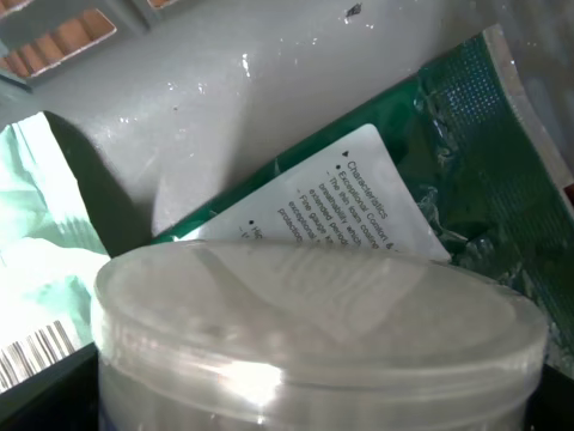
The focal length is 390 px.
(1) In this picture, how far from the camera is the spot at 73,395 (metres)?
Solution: 0.075 m
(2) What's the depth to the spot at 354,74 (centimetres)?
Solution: 11.5 cm
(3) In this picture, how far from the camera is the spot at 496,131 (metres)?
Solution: 0.119 m
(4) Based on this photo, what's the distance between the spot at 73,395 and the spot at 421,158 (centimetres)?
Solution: 10.6 cm
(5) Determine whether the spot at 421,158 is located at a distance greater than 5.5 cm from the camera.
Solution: Yes
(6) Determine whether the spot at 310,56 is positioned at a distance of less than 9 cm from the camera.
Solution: No
